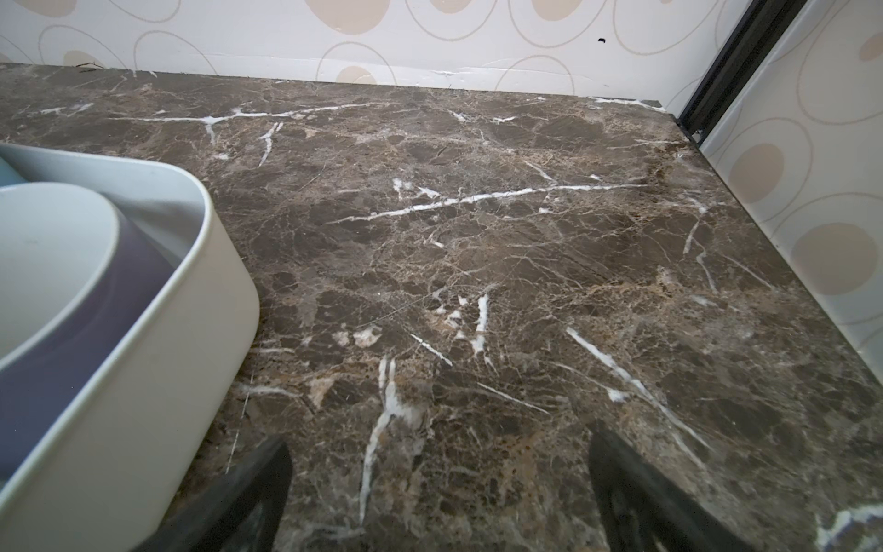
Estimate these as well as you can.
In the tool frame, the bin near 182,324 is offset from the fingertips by 4 inches left, 1 inch up and 1 inch forward.
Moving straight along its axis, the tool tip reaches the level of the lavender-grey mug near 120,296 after 1 inch.
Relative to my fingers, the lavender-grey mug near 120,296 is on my left.
